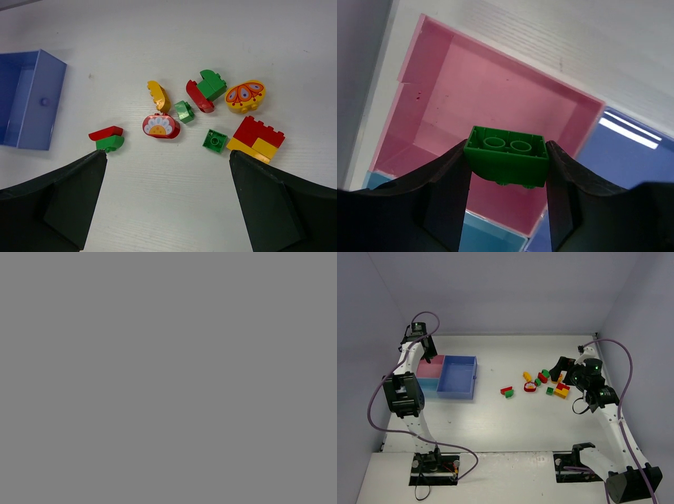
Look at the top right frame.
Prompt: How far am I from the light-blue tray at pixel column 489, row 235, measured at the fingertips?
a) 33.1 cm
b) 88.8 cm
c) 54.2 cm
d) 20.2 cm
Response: d) 20.2 cm

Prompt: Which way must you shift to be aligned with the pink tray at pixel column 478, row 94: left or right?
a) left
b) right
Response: a) left

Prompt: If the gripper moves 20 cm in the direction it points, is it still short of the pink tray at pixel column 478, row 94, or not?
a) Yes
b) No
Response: b) No

